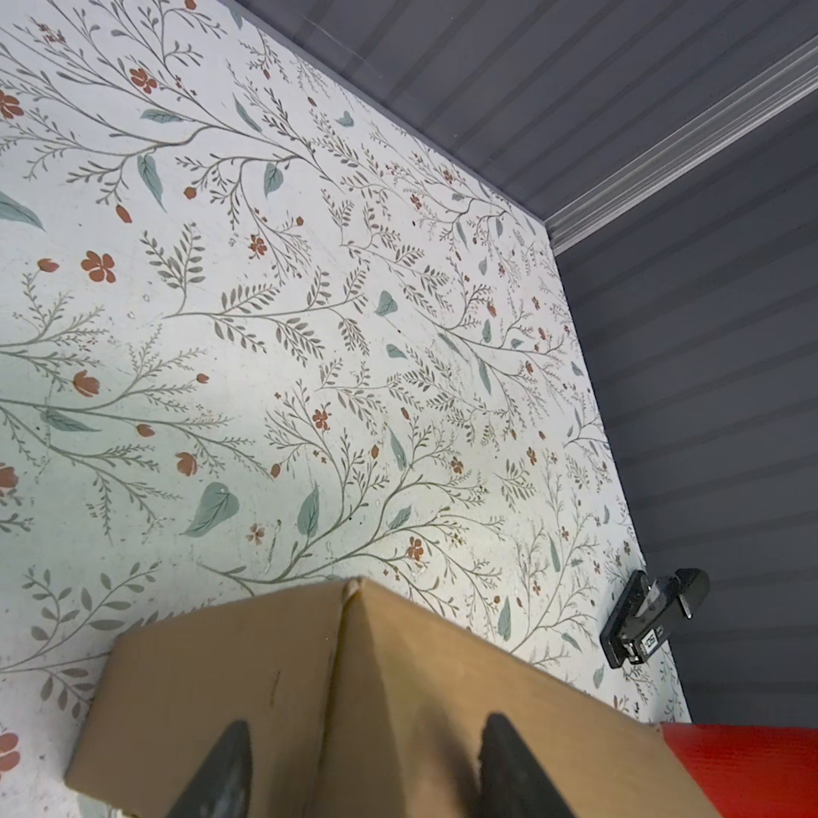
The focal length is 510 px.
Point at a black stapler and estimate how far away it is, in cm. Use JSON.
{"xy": [659, 604], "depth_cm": 51.0}
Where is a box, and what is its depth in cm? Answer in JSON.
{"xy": [365, 690], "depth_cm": 8.7}
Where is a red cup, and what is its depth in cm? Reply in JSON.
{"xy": [780, 778], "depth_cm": 41.5}
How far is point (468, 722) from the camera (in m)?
0.098
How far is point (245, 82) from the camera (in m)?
0.365
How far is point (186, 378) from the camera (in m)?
0.265
